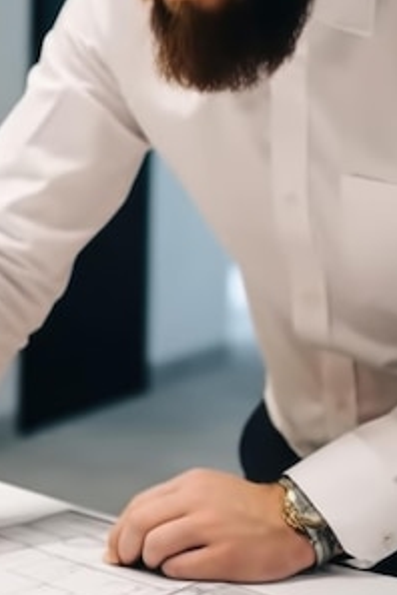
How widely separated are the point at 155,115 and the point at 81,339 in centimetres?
333

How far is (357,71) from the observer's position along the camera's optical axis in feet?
3.61

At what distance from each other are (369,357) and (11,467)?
2746mm

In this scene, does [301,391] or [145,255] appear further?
[145,255]

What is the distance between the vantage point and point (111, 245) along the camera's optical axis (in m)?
4.56

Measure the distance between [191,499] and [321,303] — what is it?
31 cm

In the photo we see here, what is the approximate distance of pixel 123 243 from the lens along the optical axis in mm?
4635

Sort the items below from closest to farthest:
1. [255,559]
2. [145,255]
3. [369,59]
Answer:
[255,559], [369,59], [145,255]

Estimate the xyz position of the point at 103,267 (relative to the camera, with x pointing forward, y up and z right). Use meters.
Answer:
(4.54, 0.12, -0.37)

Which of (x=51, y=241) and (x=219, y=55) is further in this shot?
(x=51, y=241)

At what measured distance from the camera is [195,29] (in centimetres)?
104

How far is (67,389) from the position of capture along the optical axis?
4455 mm

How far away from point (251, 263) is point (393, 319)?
16 cm

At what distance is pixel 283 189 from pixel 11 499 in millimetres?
403

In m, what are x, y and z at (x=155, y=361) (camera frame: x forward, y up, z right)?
(5.28, -0.29, -0.20)

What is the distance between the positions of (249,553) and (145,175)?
3928mm

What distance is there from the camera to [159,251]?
5.24m

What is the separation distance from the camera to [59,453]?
158 inches

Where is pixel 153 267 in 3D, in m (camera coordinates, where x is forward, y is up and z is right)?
(5.14, 0.13, -0.20)

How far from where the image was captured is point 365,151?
1.12 metres

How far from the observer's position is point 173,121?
119 cm

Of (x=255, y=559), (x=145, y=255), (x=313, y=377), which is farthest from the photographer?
(x=145, y=255)

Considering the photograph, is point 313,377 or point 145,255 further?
point 145,255
